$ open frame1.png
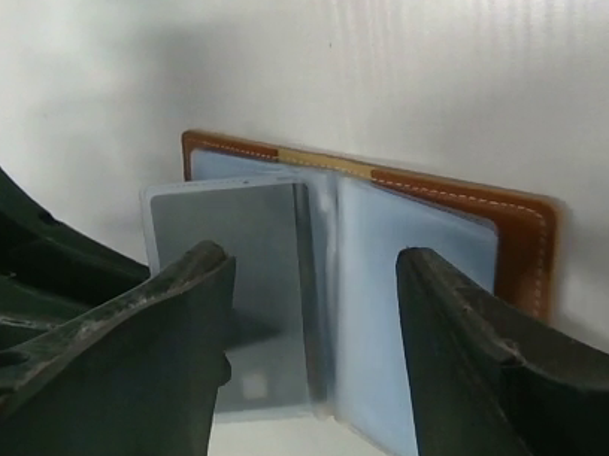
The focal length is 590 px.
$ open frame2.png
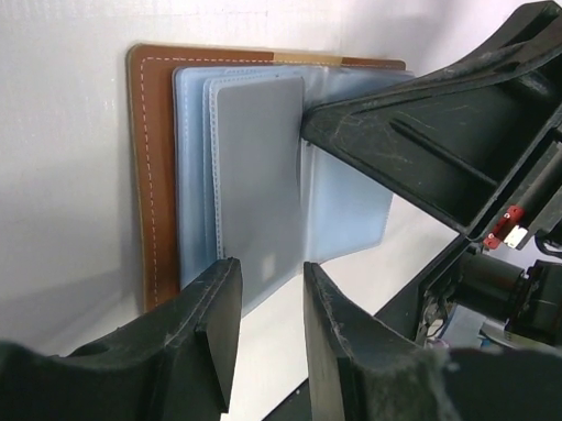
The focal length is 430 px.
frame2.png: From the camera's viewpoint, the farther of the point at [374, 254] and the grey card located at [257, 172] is the point at [374, 254].
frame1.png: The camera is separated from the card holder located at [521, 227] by 16.0 centimetres.
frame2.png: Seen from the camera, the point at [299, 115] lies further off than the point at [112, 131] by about 5.1 centimetres.
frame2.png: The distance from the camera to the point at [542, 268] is 41.2 centimetres.
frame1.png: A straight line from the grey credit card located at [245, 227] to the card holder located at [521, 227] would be 9.2 centimetres long.
